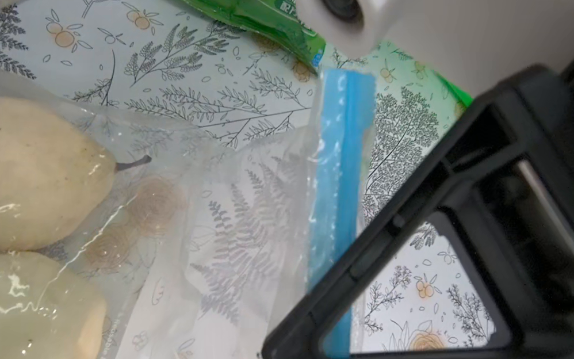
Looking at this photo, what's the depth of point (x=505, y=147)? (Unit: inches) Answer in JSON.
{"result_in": 3.3}
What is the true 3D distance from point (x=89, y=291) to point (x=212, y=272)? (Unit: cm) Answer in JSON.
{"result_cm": 8.3}
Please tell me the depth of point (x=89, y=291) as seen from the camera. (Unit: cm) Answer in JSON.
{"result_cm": 19.7}
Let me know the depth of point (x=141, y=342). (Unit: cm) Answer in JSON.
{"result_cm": 22.6}
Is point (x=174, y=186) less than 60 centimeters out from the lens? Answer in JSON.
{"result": true}
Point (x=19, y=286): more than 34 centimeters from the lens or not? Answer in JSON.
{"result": false}
